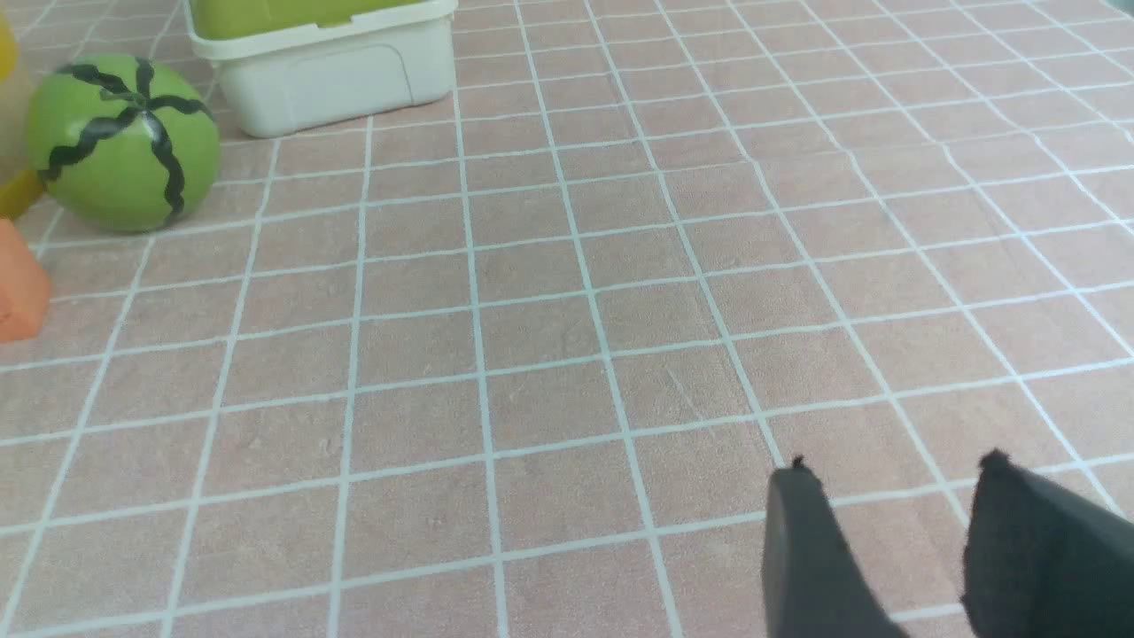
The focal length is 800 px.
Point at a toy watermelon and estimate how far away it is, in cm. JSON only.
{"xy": [122, 142], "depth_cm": 33.4}
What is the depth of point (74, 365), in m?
0.32
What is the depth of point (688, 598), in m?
0.23
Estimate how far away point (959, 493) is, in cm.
24.0
